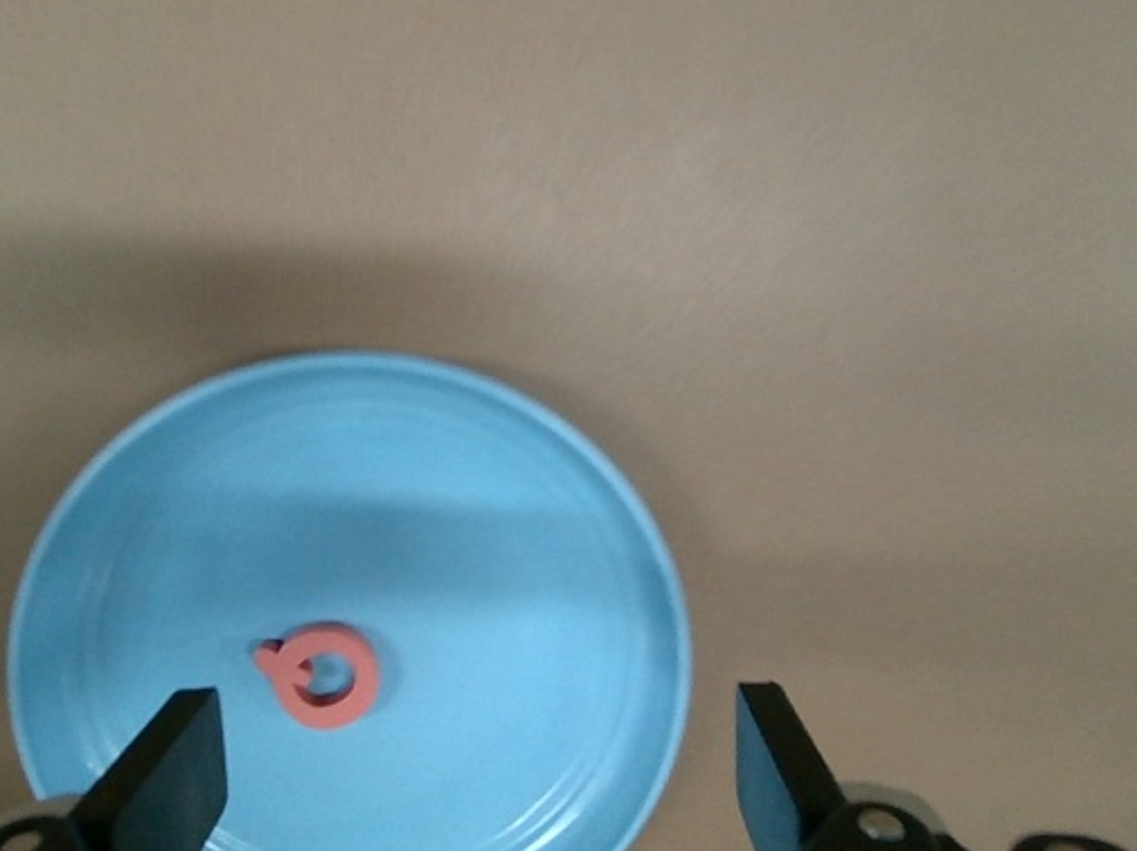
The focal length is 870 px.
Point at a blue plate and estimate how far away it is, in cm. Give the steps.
Location: (487, 509)
Endpoints: (10, 634), (687, 634)
Span in pixels = 687 - 10 = 677 px
Physical span ≈ 19.5 cm
Distance = focal length × physical span / span in pixels = 870 × 19.5 / 677 = 25.1 cm
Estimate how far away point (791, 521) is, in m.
0.29
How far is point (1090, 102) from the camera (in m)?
0.28
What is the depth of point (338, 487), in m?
0.27
